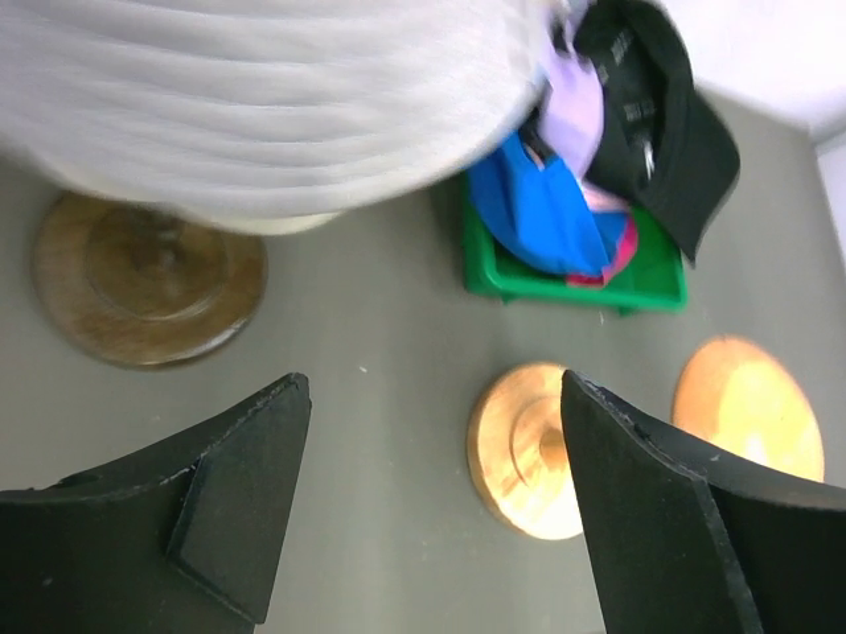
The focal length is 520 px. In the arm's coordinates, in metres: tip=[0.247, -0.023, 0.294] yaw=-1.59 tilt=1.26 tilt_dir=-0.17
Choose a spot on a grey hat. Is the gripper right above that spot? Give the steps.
Grey hat: pixel (253, 106)
Spot straight below the gripper: (283, 459)
Gap right in the picture ≈ -0.059 m
Gap up in the picture ≈ 0.038 m
Picture right, in the arm's axes = (cos(yaw), sin(yaw)) = (cos(-1.59), sin(-1.59)) = (-0.019, -1.000)
Picture up, in the arm's axes = (-sin(yaw), cos(yaw)) = (1.000, -0.019)
Move = gap right × picture right + gap up × picture up = -0.059 × (-0.019, -1.000) + 0.038 × (1.000, -0.019) = (0.039, 0.058) m
Target = tip + move = (0.247, -0.023) + (0.039, 0.058) = (0.286, 0.035) m
Length of the move = √(0.039² + 0.058²) = 0.070 m
Lined up (within 0.02 m)? 0.070 ≥ 0.02, so no
